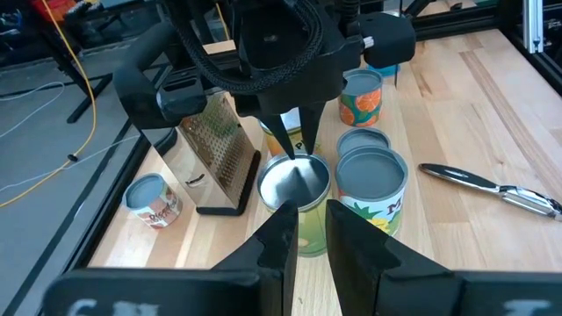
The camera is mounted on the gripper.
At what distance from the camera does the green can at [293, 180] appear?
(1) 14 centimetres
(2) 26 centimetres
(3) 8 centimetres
2
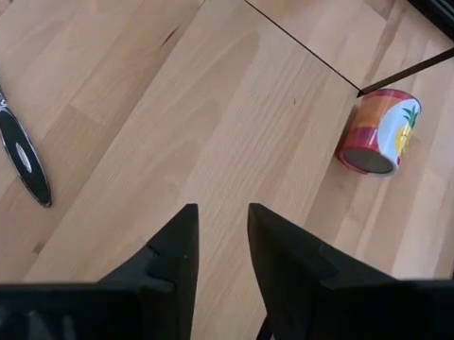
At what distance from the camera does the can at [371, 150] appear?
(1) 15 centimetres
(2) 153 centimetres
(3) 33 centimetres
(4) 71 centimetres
3
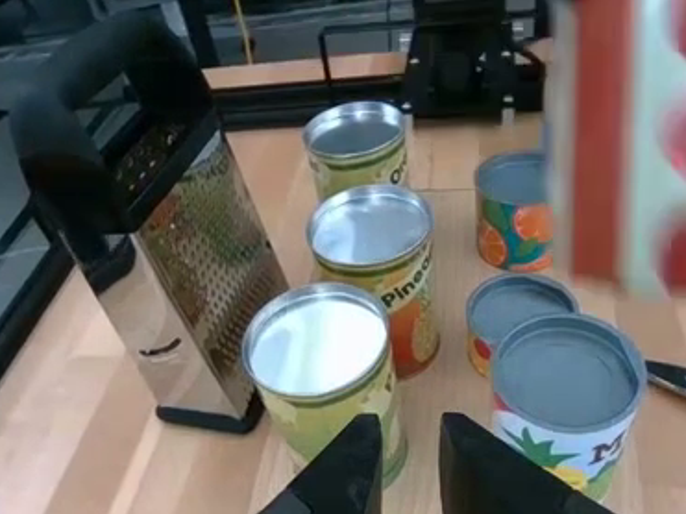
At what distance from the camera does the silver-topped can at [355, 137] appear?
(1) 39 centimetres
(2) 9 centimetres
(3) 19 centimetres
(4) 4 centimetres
1
